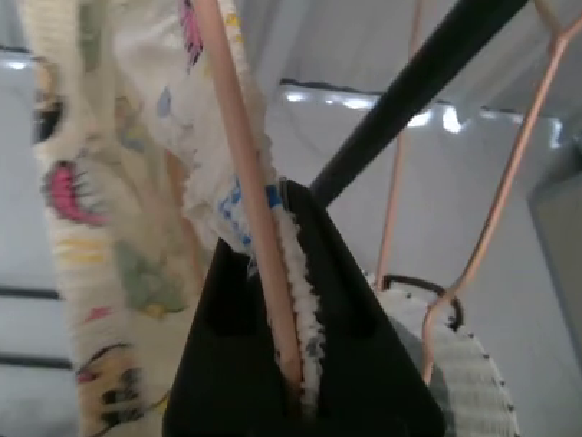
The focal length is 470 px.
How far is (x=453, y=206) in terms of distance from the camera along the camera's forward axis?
1.484 metres

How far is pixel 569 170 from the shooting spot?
164.4 cm

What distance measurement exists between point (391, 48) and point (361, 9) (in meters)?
0.194

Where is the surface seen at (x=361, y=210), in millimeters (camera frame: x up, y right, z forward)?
(25, 197, 1377)

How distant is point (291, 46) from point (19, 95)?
0.748 metres

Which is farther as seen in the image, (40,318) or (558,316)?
(558,316)

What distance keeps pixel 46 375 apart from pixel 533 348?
128.4 centimetres

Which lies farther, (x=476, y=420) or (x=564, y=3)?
(x=564, y=3)

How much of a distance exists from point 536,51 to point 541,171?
0.445 m

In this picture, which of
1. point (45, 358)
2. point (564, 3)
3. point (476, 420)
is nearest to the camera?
point (476, 420)

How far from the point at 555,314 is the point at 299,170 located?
858mm

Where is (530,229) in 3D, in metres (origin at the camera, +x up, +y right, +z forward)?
(-0.032, 0.745, 1.553)

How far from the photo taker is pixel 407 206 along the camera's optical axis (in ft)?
4.696

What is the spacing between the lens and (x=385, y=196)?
141.1 cm

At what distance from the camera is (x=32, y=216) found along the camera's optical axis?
3.543ft

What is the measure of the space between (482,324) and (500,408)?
2.012ft

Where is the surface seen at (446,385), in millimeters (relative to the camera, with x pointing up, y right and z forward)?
(-306, 280, 894)

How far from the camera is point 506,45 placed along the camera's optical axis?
132.3 centimetres

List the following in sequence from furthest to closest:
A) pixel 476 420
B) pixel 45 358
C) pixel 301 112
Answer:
pixel 301 112 > pixel 45 358 > pixel 476 420

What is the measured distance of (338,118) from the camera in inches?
57.75

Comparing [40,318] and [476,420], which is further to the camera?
[40,318]

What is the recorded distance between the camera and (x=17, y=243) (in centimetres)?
104.8

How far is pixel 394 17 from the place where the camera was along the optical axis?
3.996 feet
